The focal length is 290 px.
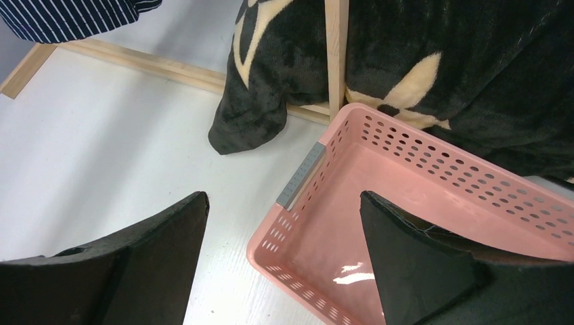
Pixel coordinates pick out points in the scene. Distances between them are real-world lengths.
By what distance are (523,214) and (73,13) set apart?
1.505 ft

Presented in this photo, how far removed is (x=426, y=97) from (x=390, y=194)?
0.13 metres

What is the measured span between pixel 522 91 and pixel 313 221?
24.6 centimetres

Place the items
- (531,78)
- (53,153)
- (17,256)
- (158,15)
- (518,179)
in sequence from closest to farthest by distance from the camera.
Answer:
(531,78)
(518,179)
(17,256)
(53,153)
(158,15)

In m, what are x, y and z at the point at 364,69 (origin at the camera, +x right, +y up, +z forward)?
(0.077, 0.092, 0.286)

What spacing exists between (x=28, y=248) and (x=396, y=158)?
53.4 cm

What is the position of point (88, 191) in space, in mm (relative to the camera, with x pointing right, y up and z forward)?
(-300, -42, 442)

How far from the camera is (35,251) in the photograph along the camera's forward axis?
0.42 metres

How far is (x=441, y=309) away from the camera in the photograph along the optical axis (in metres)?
0.07

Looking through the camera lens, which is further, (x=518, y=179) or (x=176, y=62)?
(x=176, y=62)

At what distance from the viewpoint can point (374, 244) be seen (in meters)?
0.12

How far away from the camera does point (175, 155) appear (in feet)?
1.44

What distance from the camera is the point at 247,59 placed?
0.967ft

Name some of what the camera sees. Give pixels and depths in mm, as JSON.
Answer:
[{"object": "pink basket", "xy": [271, 244], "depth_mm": 317}]

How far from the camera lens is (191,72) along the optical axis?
0.44 m

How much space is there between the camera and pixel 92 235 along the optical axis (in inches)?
16.29

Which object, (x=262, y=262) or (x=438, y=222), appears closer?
(x=262, y=262)

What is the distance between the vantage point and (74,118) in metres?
0.50
